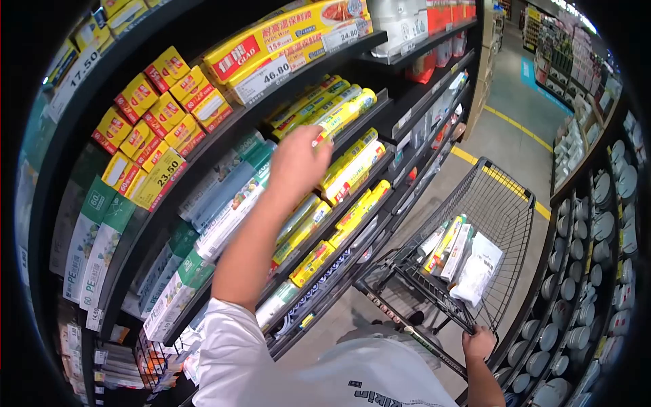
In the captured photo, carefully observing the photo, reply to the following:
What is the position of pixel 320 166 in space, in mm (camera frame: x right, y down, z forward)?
(-19, -70, 309)

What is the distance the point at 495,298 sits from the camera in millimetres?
566

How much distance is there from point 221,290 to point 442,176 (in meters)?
1.760

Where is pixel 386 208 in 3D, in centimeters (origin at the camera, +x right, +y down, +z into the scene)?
(29.1, -2.3, 112.1)

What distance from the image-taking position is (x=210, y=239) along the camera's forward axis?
0.348m

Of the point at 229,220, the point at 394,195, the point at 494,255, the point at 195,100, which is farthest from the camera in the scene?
the point at 394,195

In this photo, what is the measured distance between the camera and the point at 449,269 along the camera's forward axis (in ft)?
2.537

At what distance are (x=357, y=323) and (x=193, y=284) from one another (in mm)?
1195

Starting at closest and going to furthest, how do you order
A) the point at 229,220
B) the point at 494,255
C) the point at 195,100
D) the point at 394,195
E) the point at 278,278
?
the point at 195,100
the point at 229,220
the point at 278,278
the point at 494,255
the point at 394,195

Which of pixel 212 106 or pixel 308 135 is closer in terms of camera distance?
pixel 212 106

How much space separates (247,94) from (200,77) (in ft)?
0.244

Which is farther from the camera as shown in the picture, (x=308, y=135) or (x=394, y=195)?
(x=394, y=195)

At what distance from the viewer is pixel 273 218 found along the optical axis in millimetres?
288

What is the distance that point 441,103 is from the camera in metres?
0.902

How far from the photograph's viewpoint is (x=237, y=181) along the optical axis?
40.7cm

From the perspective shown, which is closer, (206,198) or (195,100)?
(195,100)

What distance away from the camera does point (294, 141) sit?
0.290m

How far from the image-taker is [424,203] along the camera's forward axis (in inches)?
59.74

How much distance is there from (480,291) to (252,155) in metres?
0.937

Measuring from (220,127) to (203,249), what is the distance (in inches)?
9.23

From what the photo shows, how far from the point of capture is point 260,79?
237 millimetres

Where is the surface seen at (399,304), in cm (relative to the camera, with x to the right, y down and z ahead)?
(43.9, 60.8, 124.4)

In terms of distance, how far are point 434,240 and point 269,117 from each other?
33.46 inches
